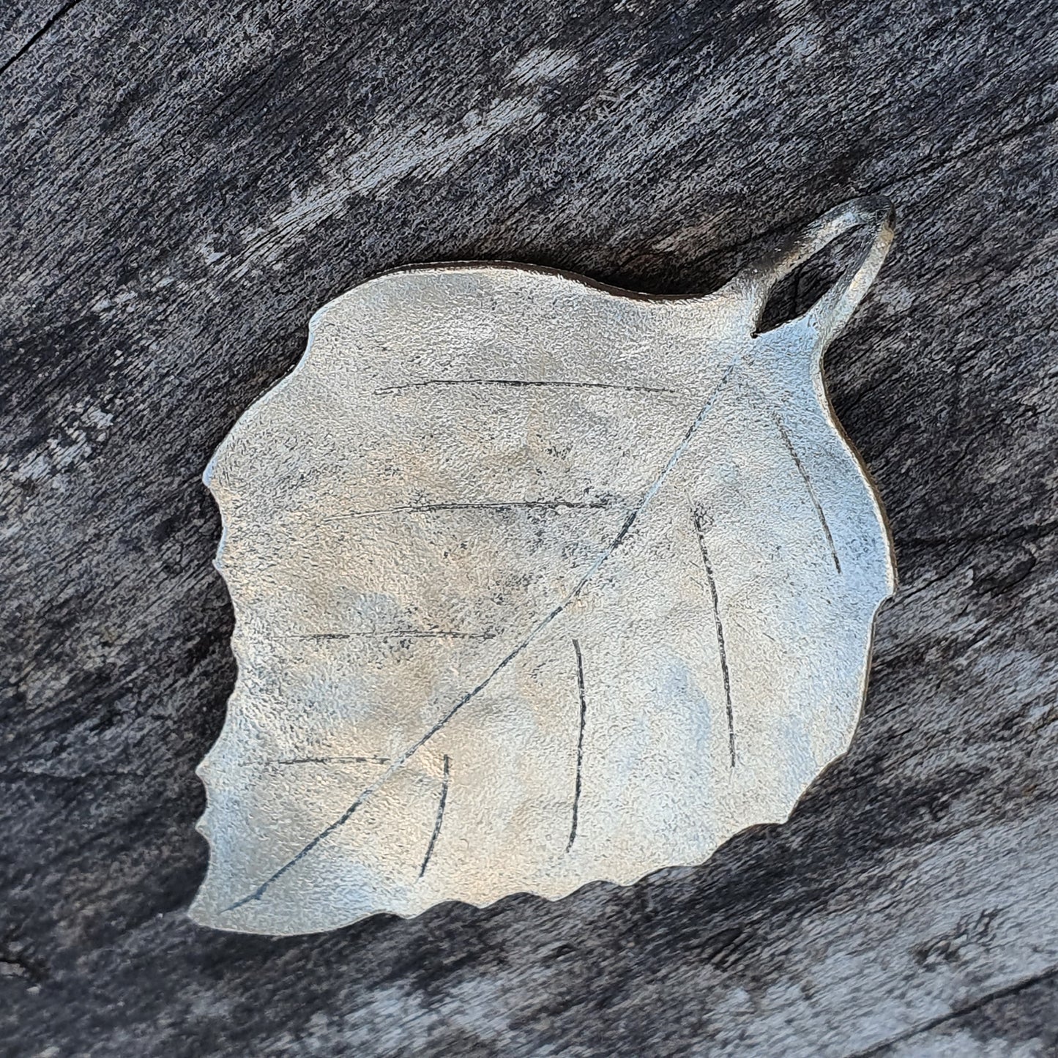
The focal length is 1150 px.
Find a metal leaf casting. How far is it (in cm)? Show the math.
Location: (535, 591)
Edges: (192, 908), (889, 241)
Apparent size = sqrt((889 - 192)^2 + (908 - 241)^2) = 965 px
Actual size: about 5.4 cm
Depth = focal length * actual size / apparent size = 1150 * 5.4 / 965 = 6.4 cm
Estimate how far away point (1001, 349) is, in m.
0.072
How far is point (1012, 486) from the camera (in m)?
0.074
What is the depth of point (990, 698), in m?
0.077
